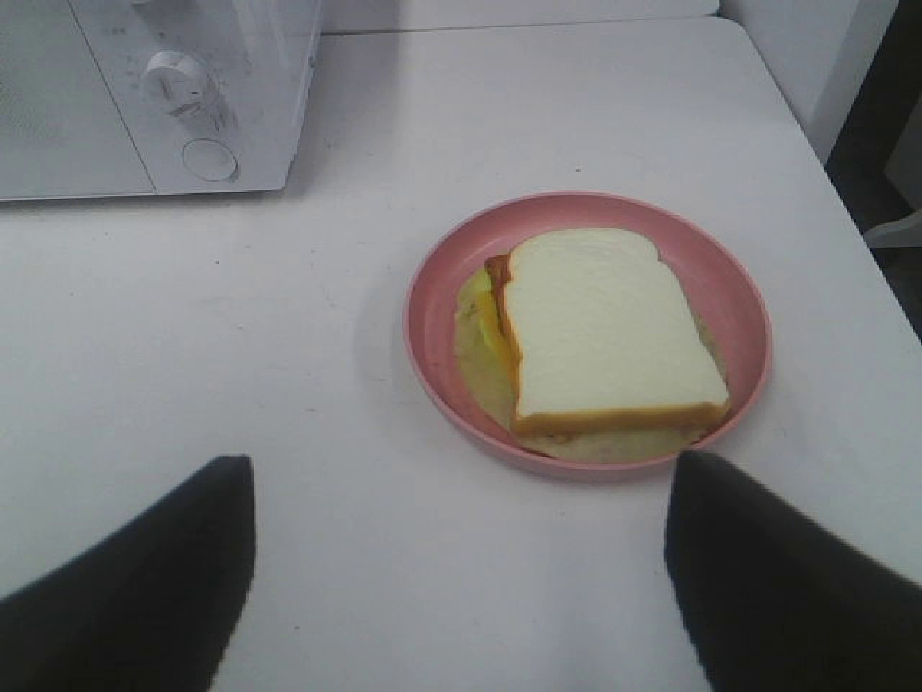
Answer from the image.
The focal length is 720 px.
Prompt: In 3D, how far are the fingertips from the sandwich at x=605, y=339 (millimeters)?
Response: 276

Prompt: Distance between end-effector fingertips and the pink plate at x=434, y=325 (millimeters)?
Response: 323

